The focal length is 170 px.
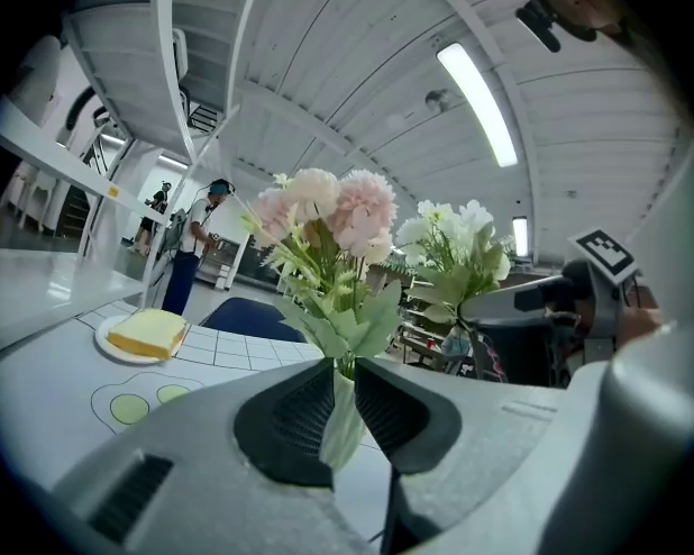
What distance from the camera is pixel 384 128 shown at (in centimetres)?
161.3

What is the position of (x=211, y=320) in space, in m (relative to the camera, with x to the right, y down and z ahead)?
(-0.423, 0.137, 0.441)

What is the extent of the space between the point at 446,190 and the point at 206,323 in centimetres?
308.2

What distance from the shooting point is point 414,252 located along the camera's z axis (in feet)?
0.857

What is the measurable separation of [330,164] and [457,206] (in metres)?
2.272

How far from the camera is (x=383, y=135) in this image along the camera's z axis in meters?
1.716

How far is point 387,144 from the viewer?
6.019ft

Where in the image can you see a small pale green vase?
(344, 414)

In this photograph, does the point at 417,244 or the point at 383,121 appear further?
the point at 383,121

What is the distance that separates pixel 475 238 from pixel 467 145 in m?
2.263

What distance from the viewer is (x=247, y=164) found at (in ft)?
9.768

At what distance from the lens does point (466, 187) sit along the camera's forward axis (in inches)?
78.68

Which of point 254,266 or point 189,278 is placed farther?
point 254,266

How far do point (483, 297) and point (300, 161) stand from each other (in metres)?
3.388

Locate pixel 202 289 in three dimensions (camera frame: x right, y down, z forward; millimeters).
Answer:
(-3449, 291, 3340)

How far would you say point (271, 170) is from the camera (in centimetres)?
308.3

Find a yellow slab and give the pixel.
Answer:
(146, 333)

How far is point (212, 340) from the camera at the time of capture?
310mm

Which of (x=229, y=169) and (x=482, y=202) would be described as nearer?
(x=482, y=202)
